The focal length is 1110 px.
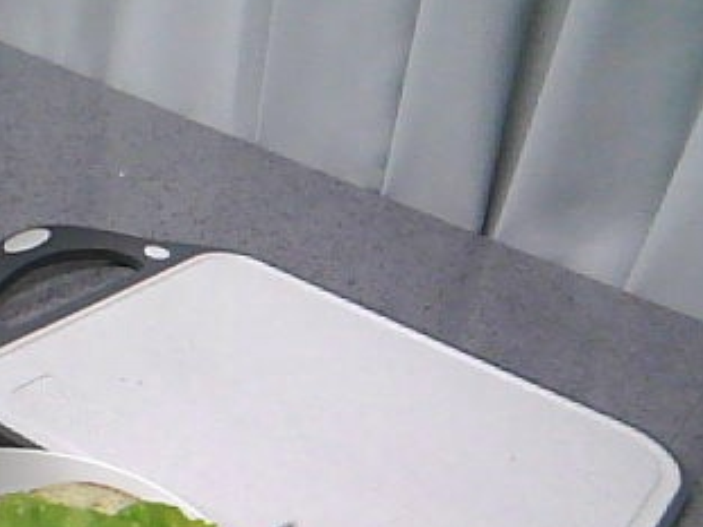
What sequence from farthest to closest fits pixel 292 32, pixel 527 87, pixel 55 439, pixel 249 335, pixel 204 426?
pixel 292 32
pixel 527 87
pixel 249 335
pixel 204 426
pixel 55 439

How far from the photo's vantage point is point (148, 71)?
0.925 meters

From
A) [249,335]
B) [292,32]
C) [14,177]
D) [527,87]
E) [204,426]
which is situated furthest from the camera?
[292,32]

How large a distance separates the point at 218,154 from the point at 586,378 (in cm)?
34.1

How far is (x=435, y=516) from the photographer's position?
0.493m

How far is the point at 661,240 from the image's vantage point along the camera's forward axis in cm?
76.4

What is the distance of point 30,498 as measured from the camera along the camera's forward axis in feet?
1.335

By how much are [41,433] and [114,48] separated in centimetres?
52.1

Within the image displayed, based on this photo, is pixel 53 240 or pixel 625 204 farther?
pixel 625 204

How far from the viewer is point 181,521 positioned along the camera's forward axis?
1.318ft

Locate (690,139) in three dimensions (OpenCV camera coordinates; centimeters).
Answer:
(21.3, -7.7, 74.1)

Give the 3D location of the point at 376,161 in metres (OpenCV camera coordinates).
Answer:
(0.018, -0.075, 0.845)

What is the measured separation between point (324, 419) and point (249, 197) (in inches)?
11.01

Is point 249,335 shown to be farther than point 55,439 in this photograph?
Yes

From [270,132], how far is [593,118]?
0.250 m

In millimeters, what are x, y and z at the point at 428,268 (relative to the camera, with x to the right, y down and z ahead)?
(50, 3, 746)

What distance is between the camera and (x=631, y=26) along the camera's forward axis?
2.415 ft

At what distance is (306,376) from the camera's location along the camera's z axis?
57.7 cm

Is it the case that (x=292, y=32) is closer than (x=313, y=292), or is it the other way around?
(x=313, y=292)

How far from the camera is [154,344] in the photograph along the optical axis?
1.877ft

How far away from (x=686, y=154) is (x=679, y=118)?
28 millimetres

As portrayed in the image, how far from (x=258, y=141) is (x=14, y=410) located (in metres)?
0.433

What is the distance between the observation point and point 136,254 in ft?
2.157
